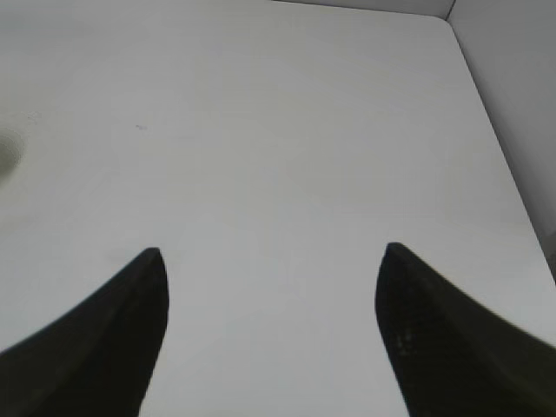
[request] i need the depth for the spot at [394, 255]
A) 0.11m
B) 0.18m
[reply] A
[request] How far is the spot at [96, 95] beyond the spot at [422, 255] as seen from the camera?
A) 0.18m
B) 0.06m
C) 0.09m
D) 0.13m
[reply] C
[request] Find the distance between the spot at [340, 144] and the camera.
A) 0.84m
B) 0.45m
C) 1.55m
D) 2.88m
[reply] B
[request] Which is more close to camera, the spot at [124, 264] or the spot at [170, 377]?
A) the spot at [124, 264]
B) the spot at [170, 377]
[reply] B
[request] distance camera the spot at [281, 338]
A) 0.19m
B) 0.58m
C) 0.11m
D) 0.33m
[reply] D
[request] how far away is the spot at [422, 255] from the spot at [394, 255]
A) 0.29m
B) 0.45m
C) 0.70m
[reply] A
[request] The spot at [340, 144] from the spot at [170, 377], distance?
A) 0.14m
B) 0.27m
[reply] B
